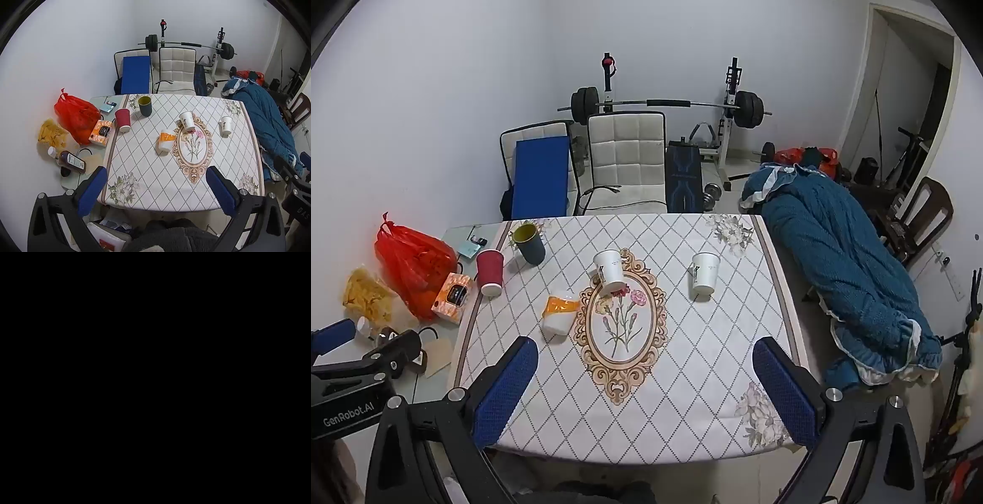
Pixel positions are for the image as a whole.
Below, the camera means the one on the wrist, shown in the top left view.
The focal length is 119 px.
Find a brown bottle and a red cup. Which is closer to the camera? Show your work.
Brown bottle: at (71, 162), depth: about 43.2 cm
Red cup: at (122, 120), depth: about 62.1 cm
Depths: 43.2 < 62.1
Closer: brown bottle
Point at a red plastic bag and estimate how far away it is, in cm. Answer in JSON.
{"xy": [76, 114], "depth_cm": 54.0}
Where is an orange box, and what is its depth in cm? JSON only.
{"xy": [102, 132], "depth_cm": 60.1}
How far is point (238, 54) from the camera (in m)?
1.688
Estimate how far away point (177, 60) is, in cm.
114.6
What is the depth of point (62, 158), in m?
0.400
